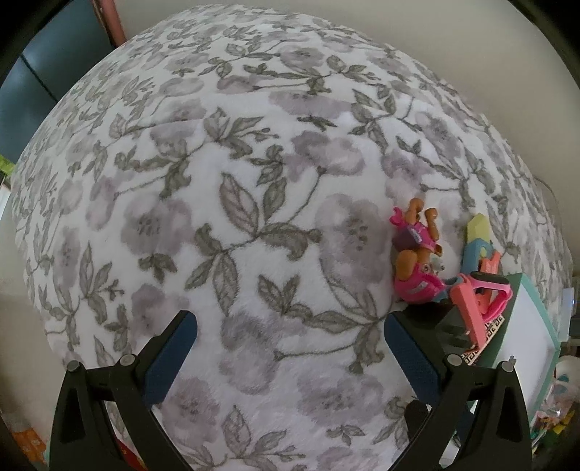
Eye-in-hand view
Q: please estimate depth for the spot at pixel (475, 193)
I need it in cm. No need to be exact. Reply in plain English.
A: The z-distance from the camera to the spot at pixel (475, 193) is 19cm.
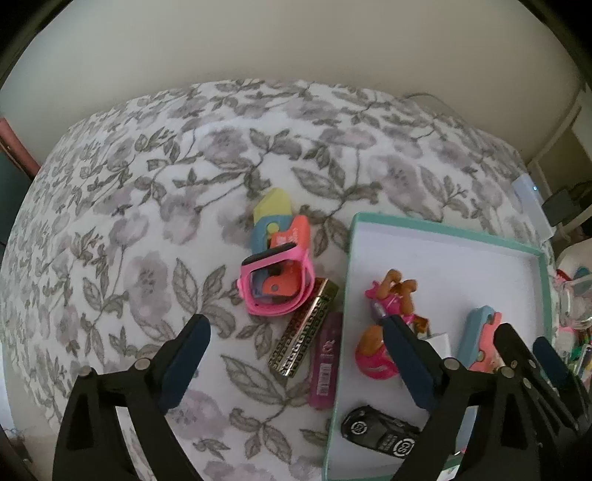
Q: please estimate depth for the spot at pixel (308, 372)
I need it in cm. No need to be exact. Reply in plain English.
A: The z-distance from the camera to the spot at pixel (308, 372) is 17cm.
